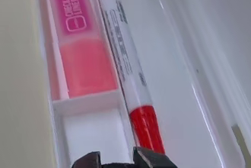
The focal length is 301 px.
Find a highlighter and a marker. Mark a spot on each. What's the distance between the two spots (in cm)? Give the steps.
Highlighter: at (75, 43), depth ≈ 17.4 cm
Marker: at (122, 48), depth ≈ 17.5 cm
Offset in the image plane ≈ 2.7 cm
Depth offset = 17.5 - 17.4 = 0.1 cm
Distance = sqrt(offset in the image plane^2 + depth offset^2) = sqrt(2.7^2 + 0.1^2) = 2.7 cm
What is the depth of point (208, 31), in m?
0.17
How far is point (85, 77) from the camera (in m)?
0.16
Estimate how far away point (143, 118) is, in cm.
15.8
